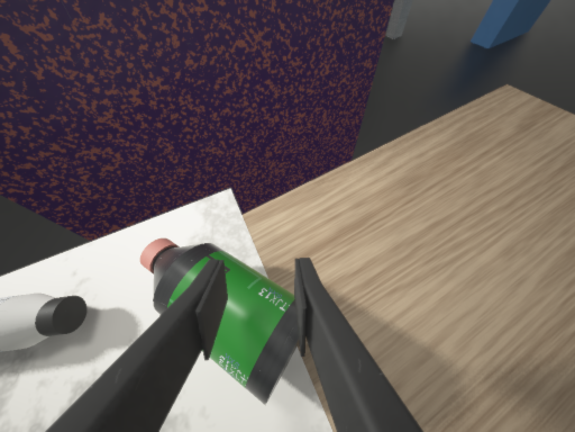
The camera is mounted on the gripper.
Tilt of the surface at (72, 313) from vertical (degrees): 0
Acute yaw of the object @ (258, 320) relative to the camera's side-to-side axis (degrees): 32
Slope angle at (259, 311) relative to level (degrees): 16
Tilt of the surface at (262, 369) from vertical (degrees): 61
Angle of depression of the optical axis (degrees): 58
